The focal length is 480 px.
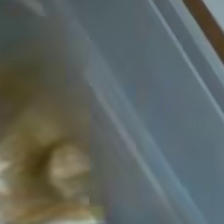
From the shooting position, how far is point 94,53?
1.148 feet

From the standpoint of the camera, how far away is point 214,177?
351 millimetres

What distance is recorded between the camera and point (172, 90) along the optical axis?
365 millimetres

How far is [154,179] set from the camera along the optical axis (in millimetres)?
331

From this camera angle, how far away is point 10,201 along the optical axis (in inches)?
10.69

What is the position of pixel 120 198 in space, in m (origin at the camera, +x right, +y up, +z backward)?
(0.007, -0.057, -0.318)

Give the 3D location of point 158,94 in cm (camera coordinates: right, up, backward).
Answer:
(3.6, 1.3, -36.0)

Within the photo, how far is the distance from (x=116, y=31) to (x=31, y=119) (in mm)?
98

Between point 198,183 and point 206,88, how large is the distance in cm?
8.0

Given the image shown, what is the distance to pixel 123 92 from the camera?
1.139 feet

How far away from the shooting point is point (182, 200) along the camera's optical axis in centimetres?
33.3

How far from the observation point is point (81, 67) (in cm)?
34.2

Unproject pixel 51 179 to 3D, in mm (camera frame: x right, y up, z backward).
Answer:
(-35, -40, -293)

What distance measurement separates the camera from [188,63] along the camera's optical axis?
37.8cm
